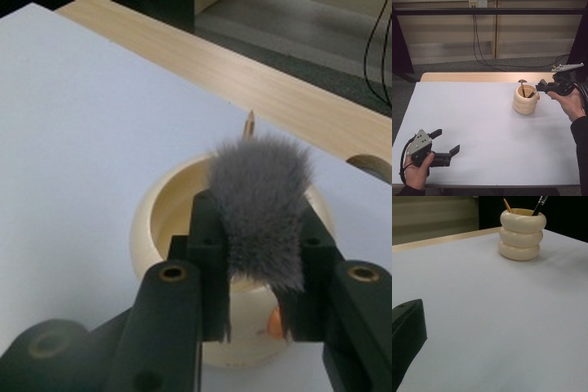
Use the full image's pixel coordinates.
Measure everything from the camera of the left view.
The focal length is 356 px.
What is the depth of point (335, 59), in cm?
154.2
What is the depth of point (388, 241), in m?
0.269
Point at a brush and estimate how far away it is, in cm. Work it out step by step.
Pixel: (262, 203)
Opposite edges: (218, 207), (303, 215)
Size in pixels = sqrt((303 - 218)^2 + (215 - 207)^2) = 85 px
Physical size: about 2.1 cm
Depth = focal length * physical size / size in pixels = 356 * 2.1 / 85 = 8.8 cm
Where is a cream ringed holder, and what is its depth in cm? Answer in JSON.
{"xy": [167, 221], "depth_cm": 19.2}
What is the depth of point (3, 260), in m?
0.276
